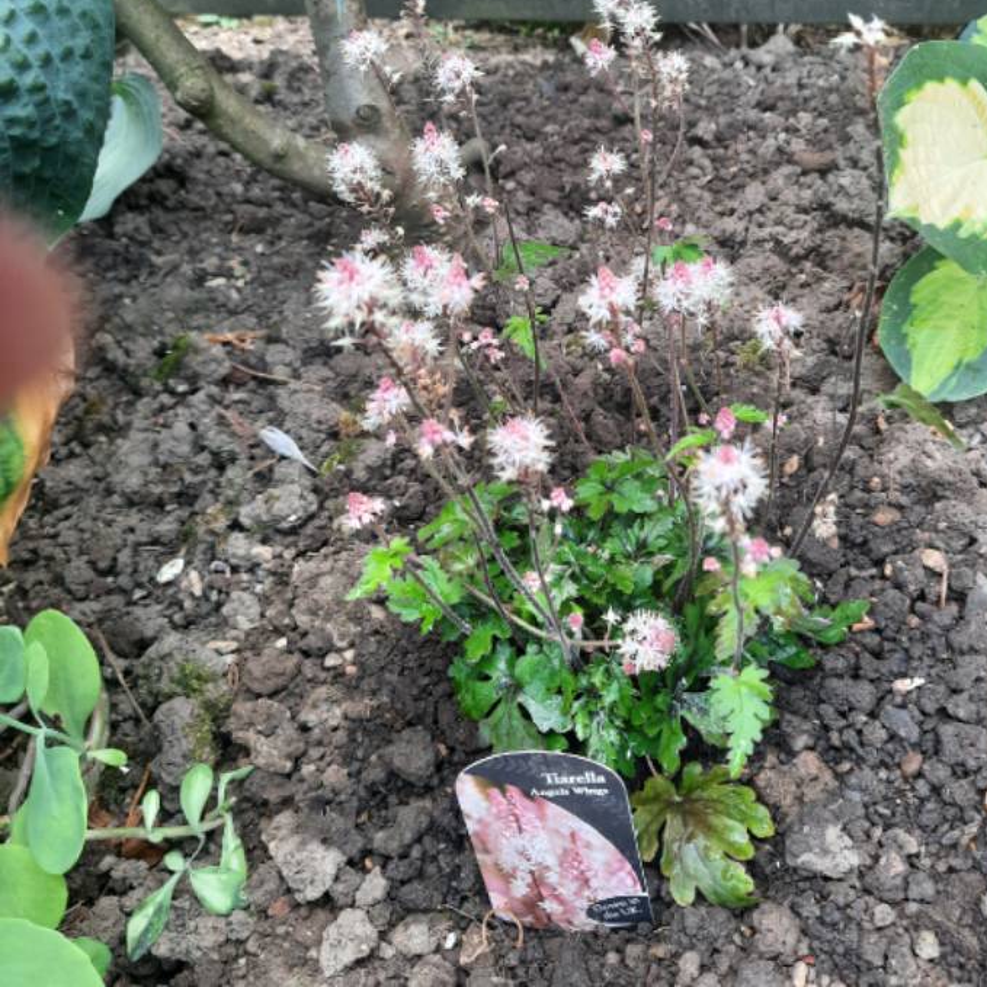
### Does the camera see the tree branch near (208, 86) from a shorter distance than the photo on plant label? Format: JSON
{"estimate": false}

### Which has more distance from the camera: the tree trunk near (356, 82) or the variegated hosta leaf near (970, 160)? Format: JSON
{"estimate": "tree trunk"}

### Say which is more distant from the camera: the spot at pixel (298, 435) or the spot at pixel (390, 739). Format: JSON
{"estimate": "spot at pixel (298, 435)"}

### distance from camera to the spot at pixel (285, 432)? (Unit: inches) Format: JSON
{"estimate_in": 41.2}

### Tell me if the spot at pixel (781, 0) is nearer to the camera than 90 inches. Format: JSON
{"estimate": true}

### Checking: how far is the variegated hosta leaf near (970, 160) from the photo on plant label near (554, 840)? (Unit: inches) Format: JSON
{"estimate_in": 16.1}

